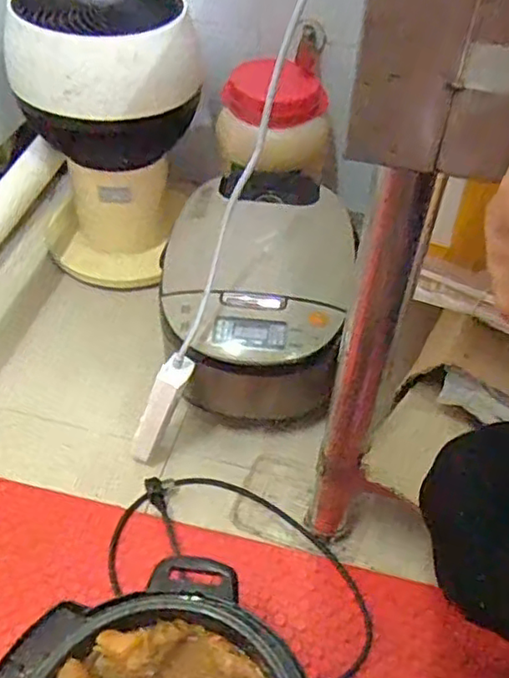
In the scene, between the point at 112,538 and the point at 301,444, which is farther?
the point at 301,444

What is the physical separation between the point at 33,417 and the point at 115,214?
0.344 metres

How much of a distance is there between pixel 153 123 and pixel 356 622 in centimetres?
69.4

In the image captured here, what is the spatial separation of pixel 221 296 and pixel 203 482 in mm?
253

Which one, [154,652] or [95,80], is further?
[95,80]

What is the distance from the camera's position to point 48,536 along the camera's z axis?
802 mm

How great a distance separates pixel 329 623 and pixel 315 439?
0.812ft

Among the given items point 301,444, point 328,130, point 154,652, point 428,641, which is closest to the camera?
point 154,652

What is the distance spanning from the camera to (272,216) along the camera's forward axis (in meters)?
0.874

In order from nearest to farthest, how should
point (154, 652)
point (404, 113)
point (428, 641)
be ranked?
point (404, 113)
point (154, 652)
point (428, 641)

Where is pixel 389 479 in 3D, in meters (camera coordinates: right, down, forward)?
(0.142, 0.147, 0.657)

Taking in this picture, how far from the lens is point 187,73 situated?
0.900 metres

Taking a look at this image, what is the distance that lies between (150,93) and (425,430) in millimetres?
559

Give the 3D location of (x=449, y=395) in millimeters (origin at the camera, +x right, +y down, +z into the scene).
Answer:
(194, 56, 630)

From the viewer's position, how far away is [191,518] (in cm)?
81.8

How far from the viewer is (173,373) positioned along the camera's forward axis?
2.465 feet

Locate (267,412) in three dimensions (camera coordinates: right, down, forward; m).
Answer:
(0.017, 0.102, 0.876)

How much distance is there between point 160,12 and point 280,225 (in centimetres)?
36.0

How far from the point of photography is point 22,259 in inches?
41.45

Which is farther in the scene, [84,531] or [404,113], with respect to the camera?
[84,531]

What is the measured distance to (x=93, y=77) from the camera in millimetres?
828

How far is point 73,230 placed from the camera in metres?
1.059

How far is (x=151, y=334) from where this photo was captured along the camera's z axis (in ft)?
3.351
